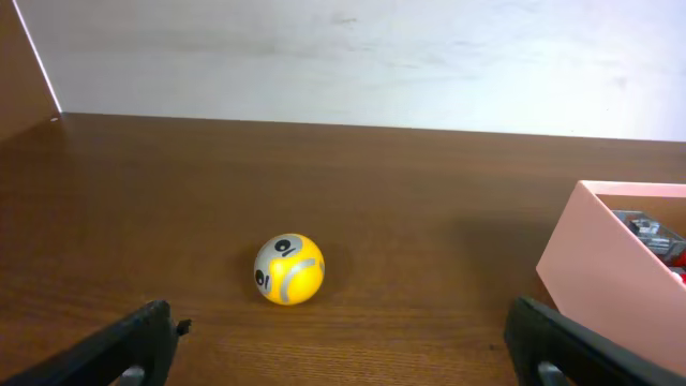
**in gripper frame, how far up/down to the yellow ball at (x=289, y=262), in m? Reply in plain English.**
The gripper's vertical error to the yellow ball at (x=289, y=262), expressed in its own frame, is 0.093 m down.

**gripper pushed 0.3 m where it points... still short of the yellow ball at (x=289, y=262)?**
No.

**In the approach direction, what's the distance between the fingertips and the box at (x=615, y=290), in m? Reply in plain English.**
Measured along the approach axis, the fingertips are short of the box at (x=615, y=290) by 0.114 m.

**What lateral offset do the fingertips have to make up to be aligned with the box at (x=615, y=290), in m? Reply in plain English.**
The lateral move that lines the hand up with the box at (x=615, y=290) is 0.187 m to the right.

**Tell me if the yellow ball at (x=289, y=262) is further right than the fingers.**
No.

